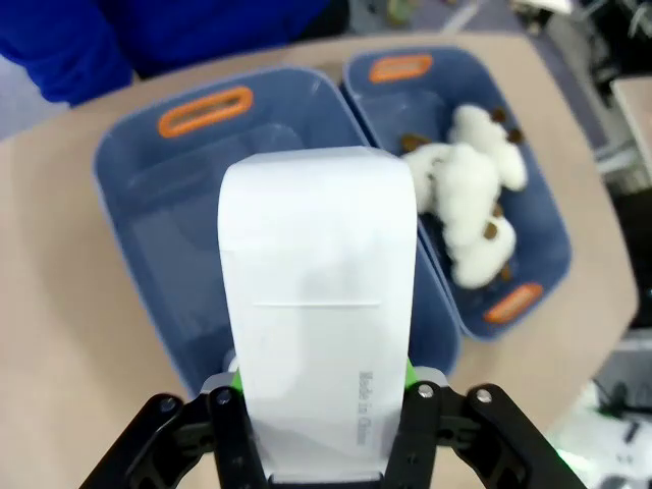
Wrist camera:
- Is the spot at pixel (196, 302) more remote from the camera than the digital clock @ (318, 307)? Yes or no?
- Yes.
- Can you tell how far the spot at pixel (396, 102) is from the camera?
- Depth: 41.0 cm.
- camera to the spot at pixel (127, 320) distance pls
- 28.0 cm from the camera.
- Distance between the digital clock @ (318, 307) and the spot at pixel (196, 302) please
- 23.7 cm
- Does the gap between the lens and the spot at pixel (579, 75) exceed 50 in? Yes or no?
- Yes.
